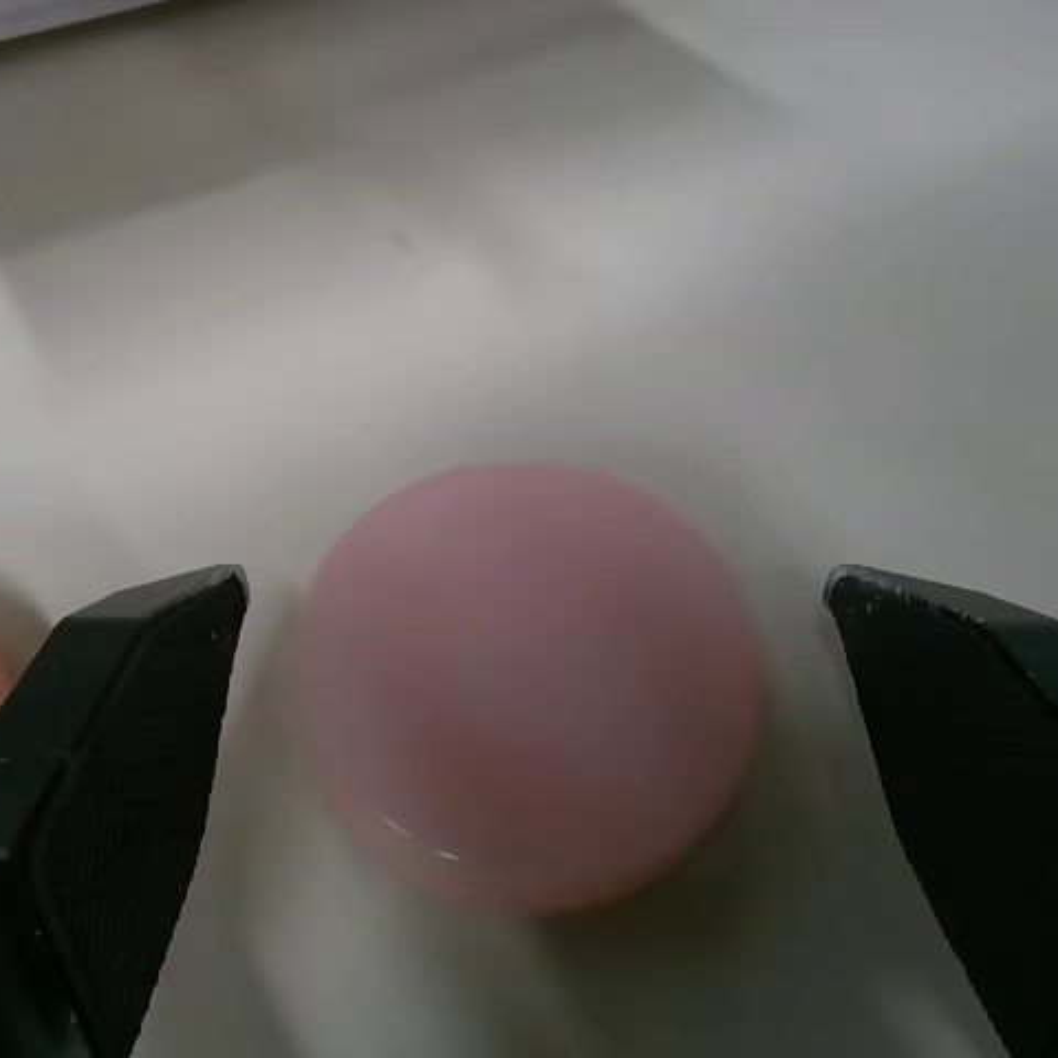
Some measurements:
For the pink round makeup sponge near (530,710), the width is 0.05 meters.
